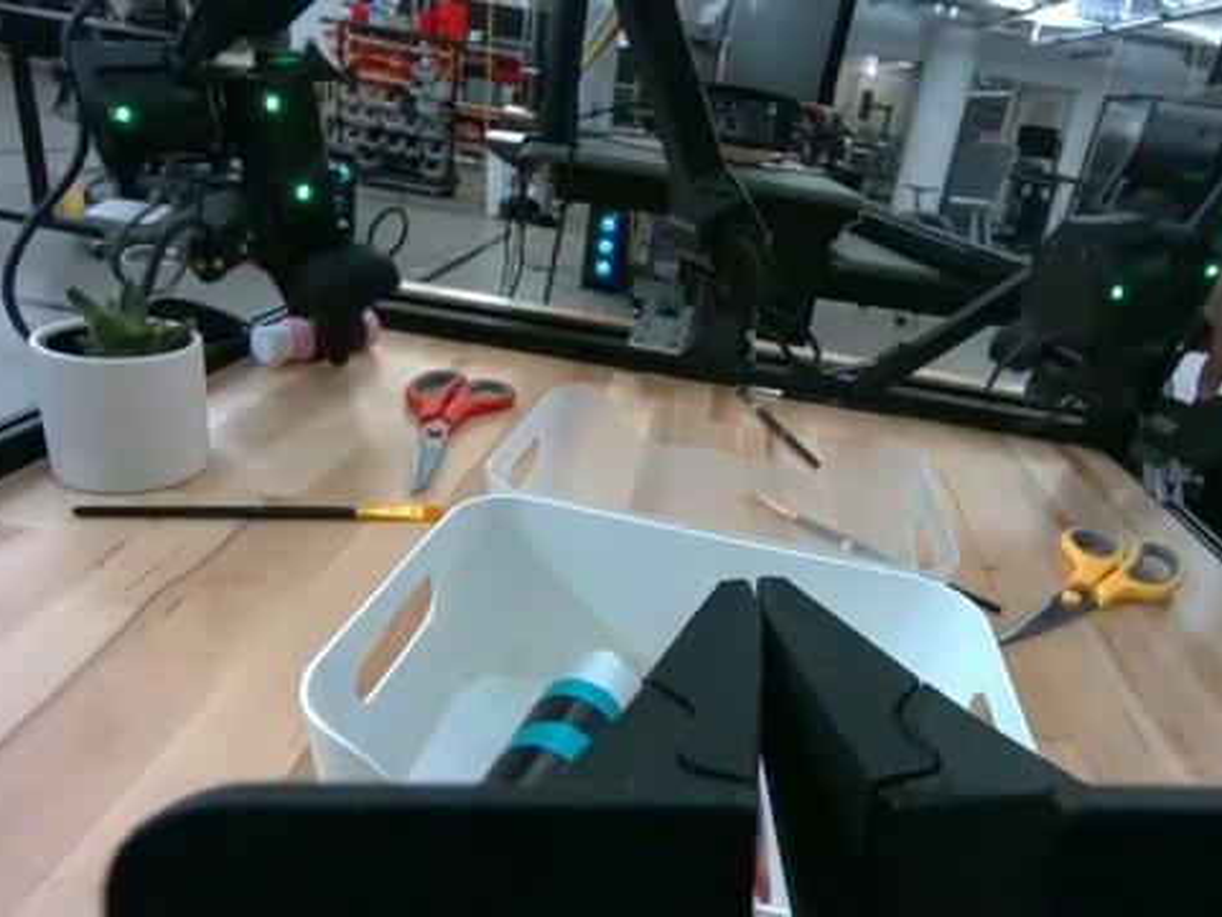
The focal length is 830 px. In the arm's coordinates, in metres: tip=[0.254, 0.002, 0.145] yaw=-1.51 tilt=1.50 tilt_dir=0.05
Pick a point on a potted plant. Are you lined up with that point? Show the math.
Potted plant: pixel (118, 360)
Going straight down, the gripper lands: below the picture
Offset right in the picture: about -0.274 m
Offset up in the picture: about 0.292 m
Picture right, in the arm's axes = (cos(yaw), sin(yaw)) = (cos(-1.51), sin(-1.51)) = (0.061, -0.998)
Picture up, in the arm's axes = (-sin(yaw), cos(yaw)) = (0.998, 0.061)
Move = offset right * picture right + offset up * picture up = -0.274 * (0.061, -0.998) + 0.292 * (0.998, 0.061) = (0.275, 0.291) m
Goal = tip + move = (0.254, 0.002) + (0.275, 0.291) = (0.529, 0.293) m
Length of the move = sqrt(0.275^2 + 0.291^2) = 0.400 m
Lined up (within 0.02 m)? 0.400 >= 0.02, so no
